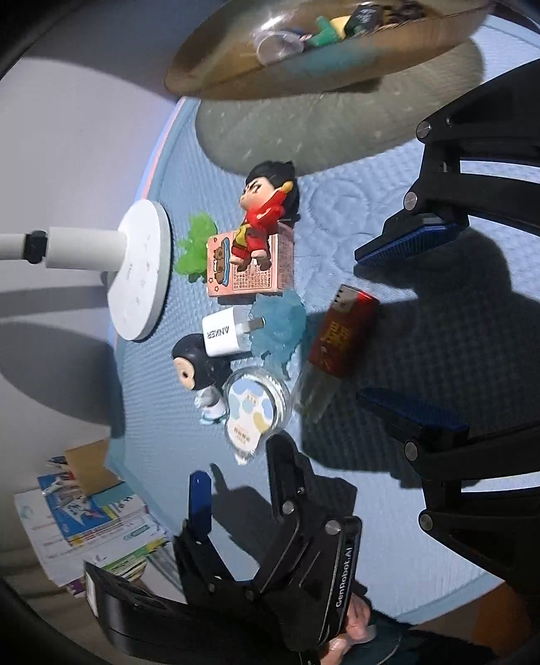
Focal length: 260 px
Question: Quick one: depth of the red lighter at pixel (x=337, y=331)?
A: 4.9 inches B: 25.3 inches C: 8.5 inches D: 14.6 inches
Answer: A

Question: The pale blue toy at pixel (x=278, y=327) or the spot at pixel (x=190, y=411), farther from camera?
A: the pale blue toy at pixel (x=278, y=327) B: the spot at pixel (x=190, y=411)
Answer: B

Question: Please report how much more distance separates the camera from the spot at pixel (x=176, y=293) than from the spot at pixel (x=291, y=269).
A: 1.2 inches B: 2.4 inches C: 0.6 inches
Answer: B

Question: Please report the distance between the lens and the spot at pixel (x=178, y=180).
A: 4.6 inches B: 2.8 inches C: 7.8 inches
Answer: C

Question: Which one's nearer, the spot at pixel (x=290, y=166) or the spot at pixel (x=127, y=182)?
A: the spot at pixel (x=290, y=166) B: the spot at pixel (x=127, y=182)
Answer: A

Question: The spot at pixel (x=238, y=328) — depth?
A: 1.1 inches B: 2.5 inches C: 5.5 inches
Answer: C

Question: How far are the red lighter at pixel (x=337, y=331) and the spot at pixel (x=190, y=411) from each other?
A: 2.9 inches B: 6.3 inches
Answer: B

